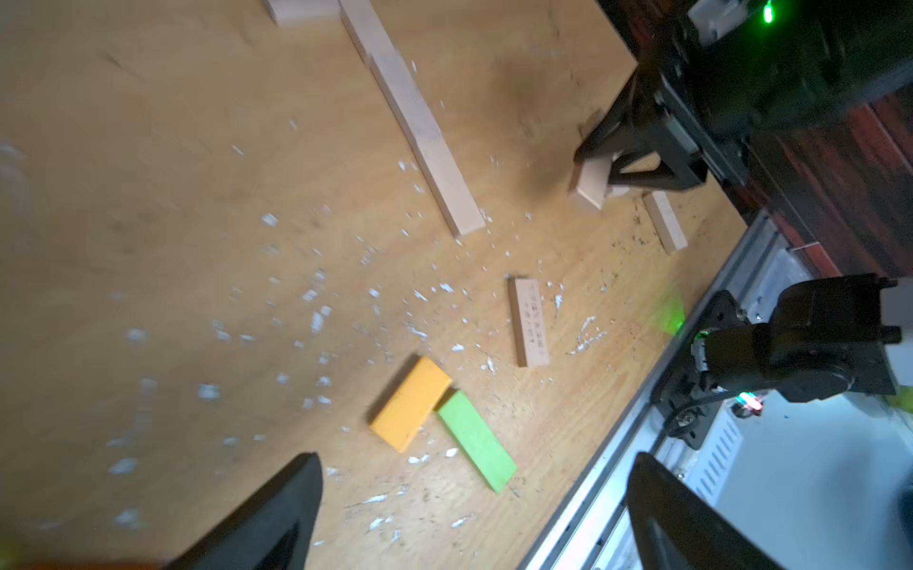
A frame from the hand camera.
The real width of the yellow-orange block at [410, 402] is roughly 31 mm.
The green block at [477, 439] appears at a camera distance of 248 mm.
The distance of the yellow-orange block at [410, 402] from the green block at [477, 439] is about 60 mm.
